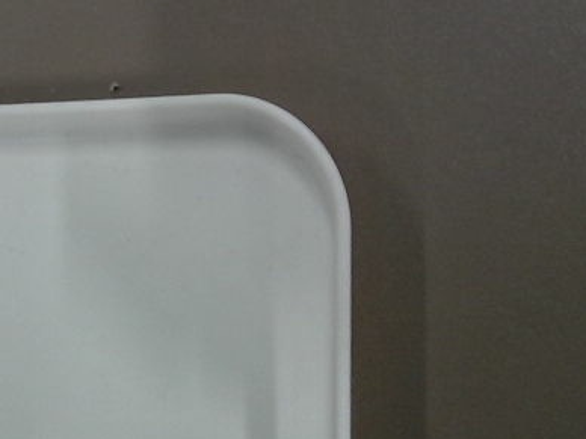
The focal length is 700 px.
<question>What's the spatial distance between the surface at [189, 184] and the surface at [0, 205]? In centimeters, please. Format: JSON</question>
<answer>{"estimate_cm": 6.4}</answer>
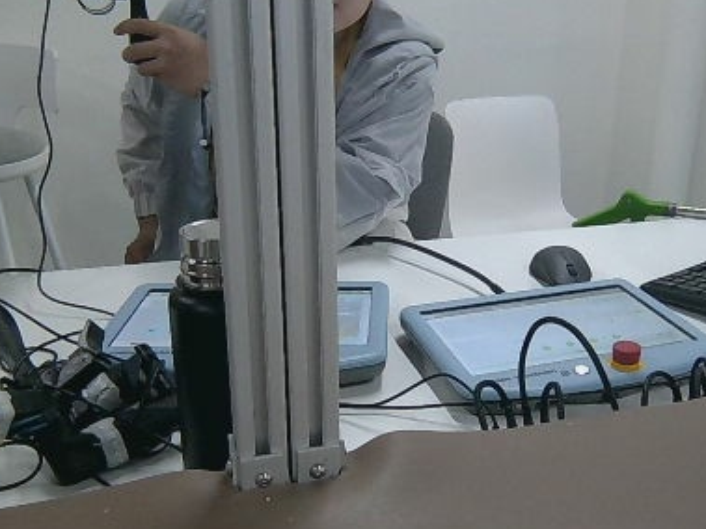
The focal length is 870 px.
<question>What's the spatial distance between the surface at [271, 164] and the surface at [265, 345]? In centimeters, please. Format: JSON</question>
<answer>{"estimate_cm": 10.5}</answer>
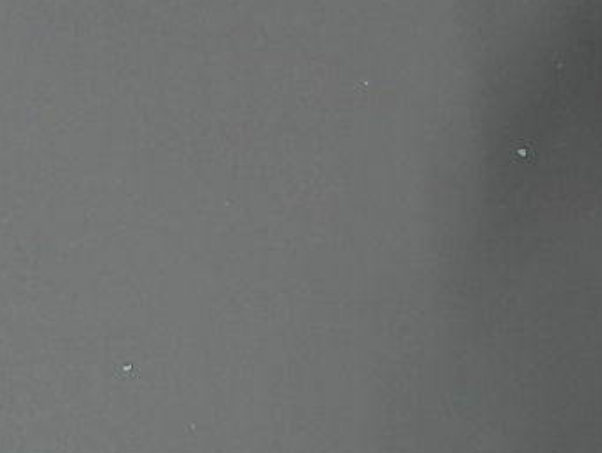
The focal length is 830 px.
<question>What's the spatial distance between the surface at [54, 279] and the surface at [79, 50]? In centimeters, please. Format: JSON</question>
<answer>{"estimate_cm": 8.8}</answer>
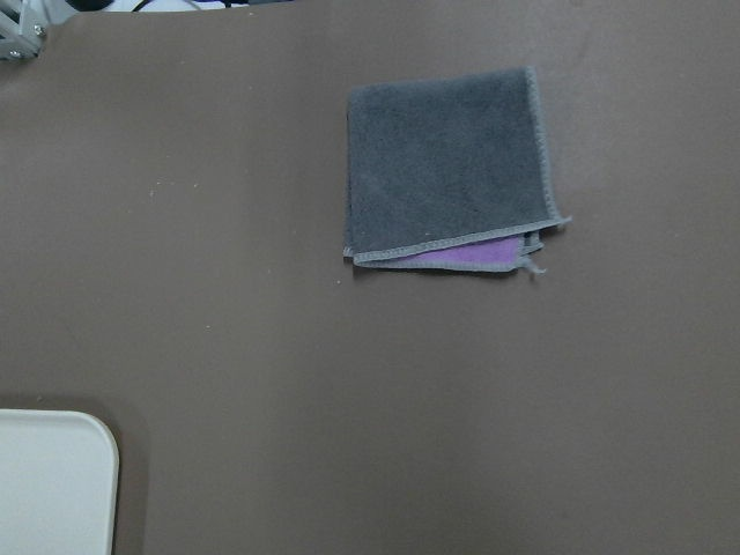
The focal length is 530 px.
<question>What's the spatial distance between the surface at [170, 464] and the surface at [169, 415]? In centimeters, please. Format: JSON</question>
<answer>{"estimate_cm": 3.1}</answer>
